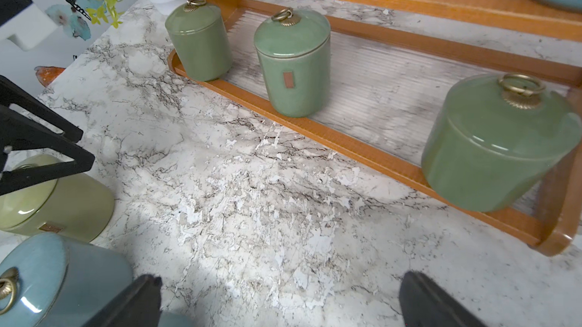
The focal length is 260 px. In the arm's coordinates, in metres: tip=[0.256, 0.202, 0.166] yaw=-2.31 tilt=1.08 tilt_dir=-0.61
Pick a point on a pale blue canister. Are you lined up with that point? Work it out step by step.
Pale blue canister: pixel (60, 276)
Going straight down, the gripper lands at: (321, 317)
Gap right in the picture ≈ -0.202 m
Gap up in the picture ≈ 0.021 m
Picture right, in the arm's axes = (cos(yaw), sin(yaw)) = (cos(-2.31), sin(-2.31)) = (-0.674, -0.739)
Picture up, in the arm's axes = (-sin(yaw), cos(yaw)) = (0.739, -0.674)
Move = gap right × picture right + gap up × picture up = -0.202 × (-0.674, -0.739) + 0.021 × (0.739, -0.674) = (0.152, 0.135) m
Target = tip + move = (0.256, 0.202) + (0.152, 0.135) = (0.408, 0.337) m
Length of the move = √(0.152² + 0.135²) = 0.203 m
Lined up (within 0.02 m)? 0.203 ≥ 0.02, so no
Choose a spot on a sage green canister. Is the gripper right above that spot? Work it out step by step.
Sage green canister: pixel (507, 128)
Going straight down, the gripper lands at: (321, 317)
Gap right in the picture ≈ 0.134 m
Gap up in the picture ≈ 0.091 m
Picture right, in the arm's axes = (cos(yaw), sin(yaw)) = (cos(-2.31), sin(-2.31)) = (-0.674, -0.739)
Picture up, in the arm's axes = (-sin(yaw), cos(yaw)) = (0.739, -0.674)
Move = gap right × picture right + gap up × picture up = 0.134 × (-0.674, -0.739) + 0.091 × (0.739, -0.674) = (-0.023, -0.160) m
Target = tip + move = (0.256, 0.202) + (-0.023, -0.160) = (0.233, 0.042) m
Length of the move = √((-0.023)² + (-0.160)²) = 0.162 m
Lined up (within 0.02 m)? 0.162 ≥ 0.02, so no
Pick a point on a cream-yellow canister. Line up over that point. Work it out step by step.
Cream-yellow canister: pixel (68, 205)
Going straight down, the gripper lands at: (321, 317)
Gap right in the picture ≈ -0.262 m
Gap up in the picture ≈ 0.093 m
Picture right, in the arm's axes = (cos(yaw), sin(yaw)) = (cos(-2.31), sin(-2.31)) = (-0.674, -0.739)
Picture up, in the arm's axes = (-sin(yaw), cos(yaw)) = (0.739, -0.674)
Move = gap right × picture right + gap up × picture up = -0.262 × (-0.674, -0.739) + 0.093 × (0.739, -0.674) = (0.245, 0.131) m
Target = tip + move = (0.256, 0.202) + (0.245, 0.131) = (0.501, 0.333) m
Length of the move = √(0.245² + 0.131²) = 0.278 m
Lined up to begin with (within 0.02 m)? 0.278 ≥ 0.02, so no
